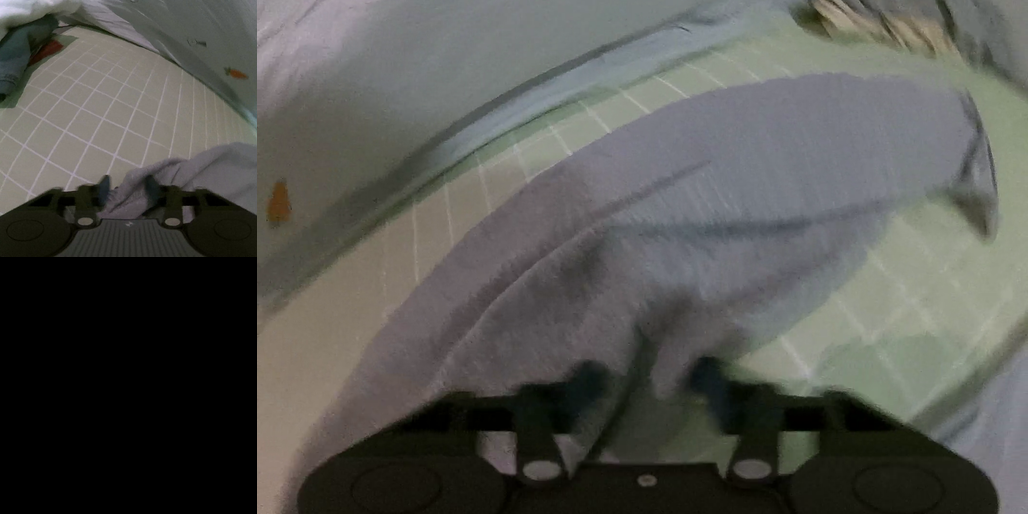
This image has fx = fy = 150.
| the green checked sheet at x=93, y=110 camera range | 225mm |
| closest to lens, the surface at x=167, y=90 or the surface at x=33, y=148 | the surface at x=33, y=148 |
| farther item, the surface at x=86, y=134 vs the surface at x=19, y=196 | the surface at x=86, y=134 |
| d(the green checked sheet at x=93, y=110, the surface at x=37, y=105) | 92mm |
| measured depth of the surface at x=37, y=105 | 200mm |
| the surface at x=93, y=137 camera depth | 202mm |
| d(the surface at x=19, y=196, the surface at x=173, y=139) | 245mm |
